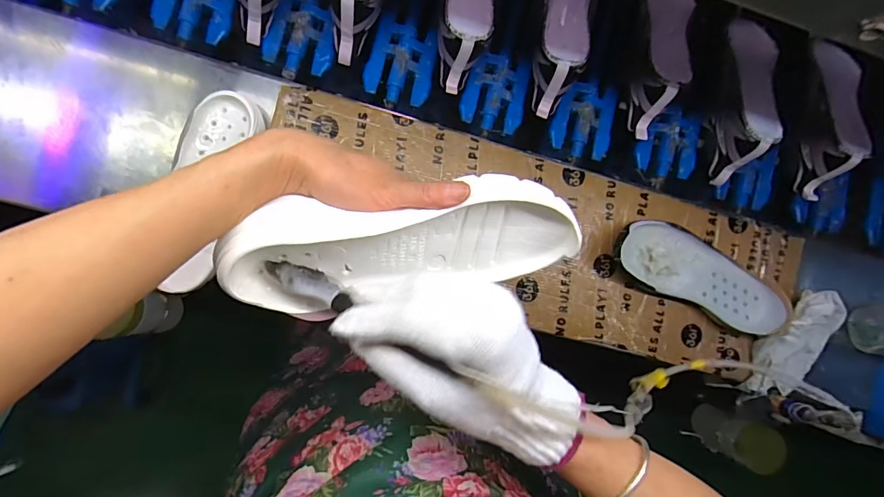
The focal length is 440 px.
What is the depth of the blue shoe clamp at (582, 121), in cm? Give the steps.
Endpoints: (588, 82), (575, 158)
Physical size ≈ 11.2 cm
Size in the image = √((588 - 575)² + (158 - 82)²) = 77 px
Distance from the camera = focal length · physical size / size in the image = 440 · 11.2 / 77 = 64.0 cm
